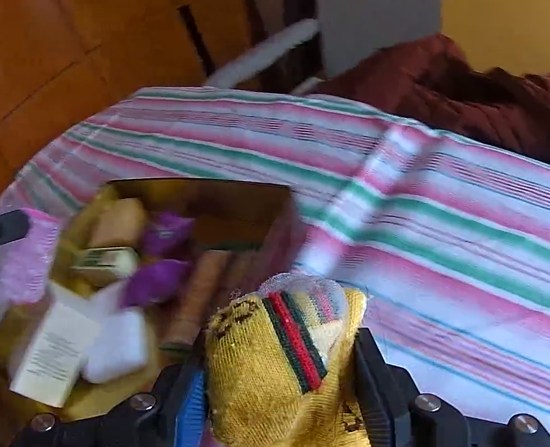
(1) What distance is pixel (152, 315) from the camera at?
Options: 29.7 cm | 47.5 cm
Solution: 29.7 cm
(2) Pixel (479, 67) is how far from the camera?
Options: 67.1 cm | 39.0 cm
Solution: 67.1 cm
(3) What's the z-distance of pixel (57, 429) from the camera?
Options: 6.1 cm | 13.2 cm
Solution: 6.1 cm
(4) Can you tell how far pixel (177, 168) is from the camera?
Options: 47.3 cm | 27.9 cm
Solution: 47.3 cm
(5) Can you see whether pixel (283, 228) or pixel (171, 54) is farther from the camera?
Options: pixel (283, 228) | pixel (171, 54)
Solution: pixel (171, 54)
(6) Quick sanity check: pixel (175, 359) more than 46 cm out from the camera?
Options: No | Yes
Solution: No
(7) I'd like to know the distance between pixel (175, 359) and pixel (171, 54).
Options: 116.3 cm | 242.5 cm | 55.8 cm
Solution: 116.3 cm
